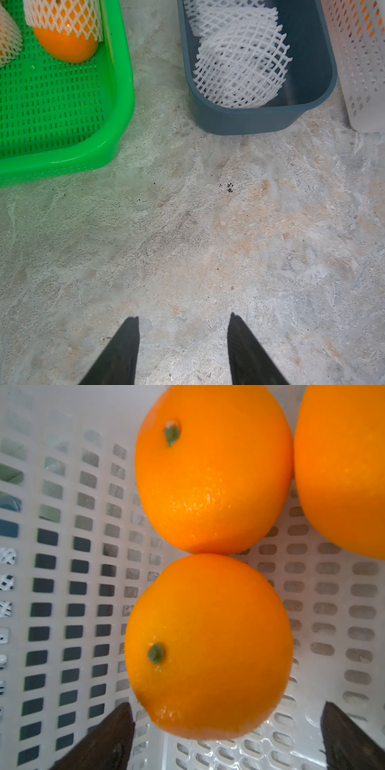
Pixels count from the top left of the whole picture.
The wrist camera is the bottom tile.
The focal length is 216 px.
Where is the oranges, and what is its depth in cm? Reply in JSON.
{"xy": [208, 645], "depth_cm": 7.3}
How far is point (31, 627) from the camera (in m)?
0.099
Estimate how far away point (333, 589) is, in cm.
10.6
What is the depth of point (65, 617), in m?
0.108
